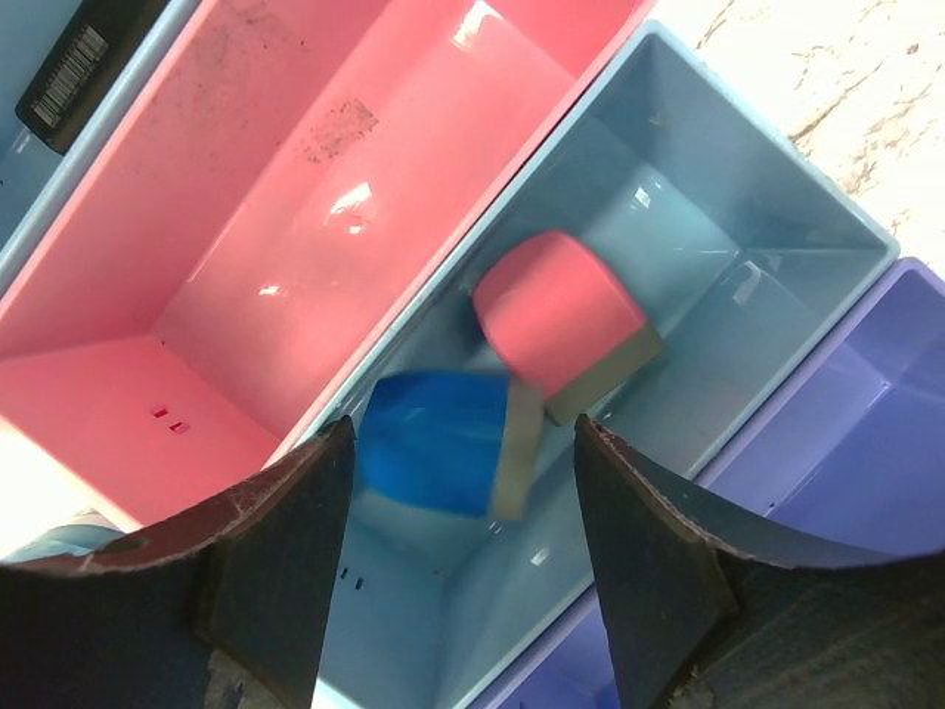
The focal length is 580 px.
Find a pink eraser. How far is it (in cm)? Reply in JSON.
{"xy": [558, 318], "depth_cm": 17.1}
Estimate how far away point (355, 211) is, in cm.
19.6
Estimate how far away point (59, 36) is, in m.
0.186
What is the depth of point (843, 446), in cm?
19.9
